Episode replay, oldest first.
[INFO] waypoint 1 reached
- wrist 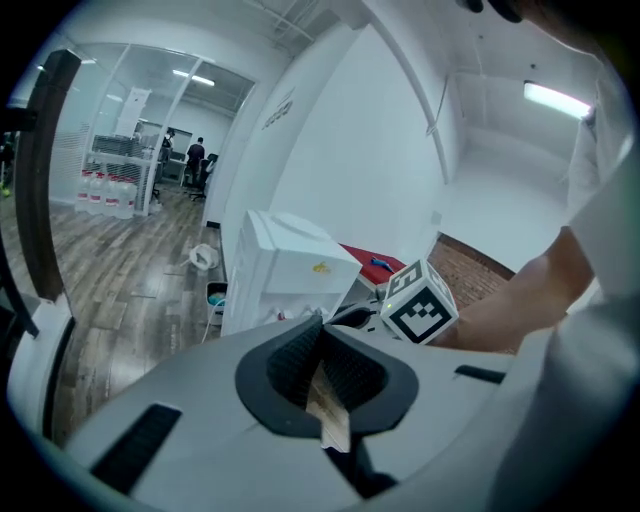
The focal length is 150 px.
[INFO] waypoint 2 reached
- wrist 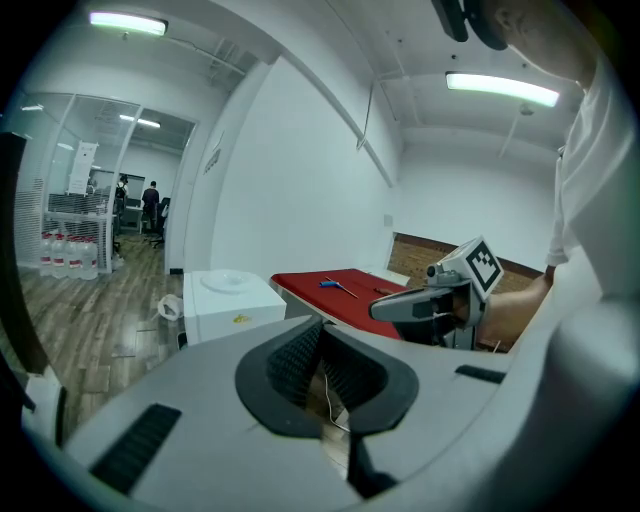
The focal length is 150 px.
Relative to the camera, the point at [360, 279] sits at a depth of 136.7 cm.
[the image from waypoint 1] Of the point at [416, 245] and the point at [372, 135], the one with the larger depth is the point at [416, 245].
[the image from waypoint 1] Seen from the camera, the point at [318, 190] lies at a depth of 72.4 cm.
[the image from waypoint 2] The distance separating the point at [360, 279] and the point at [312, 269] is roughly 46.8 cm.
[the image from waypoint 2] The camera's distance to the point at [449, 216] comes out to 194.7 cm.
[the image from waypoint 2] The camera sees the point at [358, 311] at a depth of 72.5 cm.
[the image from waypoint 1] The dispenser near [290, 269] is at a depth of 29.3 cm.
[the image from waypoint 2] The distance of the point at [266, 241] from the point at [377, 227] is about 179.4 cm.
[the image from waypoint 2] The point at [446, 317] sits 15.1 cm from the camera.
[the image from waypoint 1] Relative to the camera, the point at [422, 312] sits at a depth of 14.4 cm.
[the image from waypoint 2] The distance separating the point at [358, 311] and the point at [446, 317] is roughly 61.4 cm.
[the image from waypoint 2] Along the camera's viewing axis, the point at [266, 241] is 85.4 cm out.
